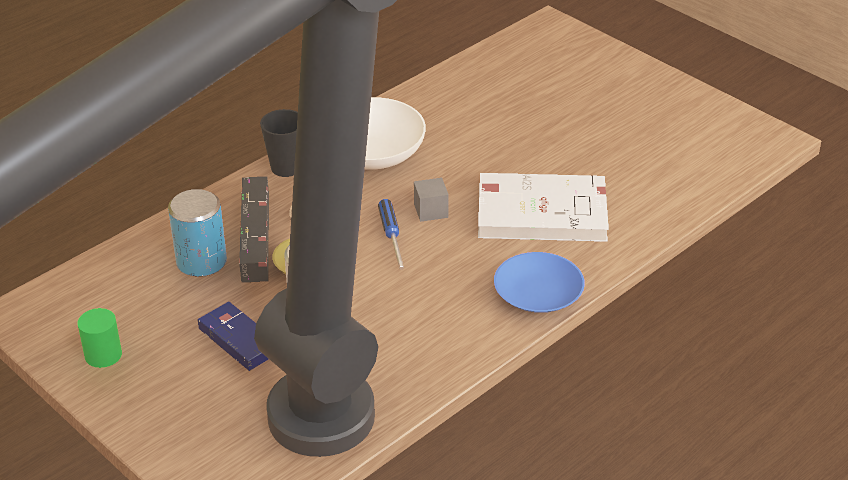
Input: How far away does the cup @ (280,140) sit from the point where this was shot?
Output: Roughly 2.26 metres.
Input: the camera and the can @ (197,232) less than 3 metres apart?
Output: Yes.
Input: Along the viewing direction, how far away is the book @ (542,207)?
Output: Roughly 2.22 metres.
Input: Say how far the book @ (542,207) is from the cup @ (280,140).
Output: Roughly 0.42 metres.
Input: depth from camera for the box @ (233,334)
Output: Roughly 2.01 metres.
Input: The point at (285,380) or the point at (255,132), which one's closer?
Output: The point at (285,380).
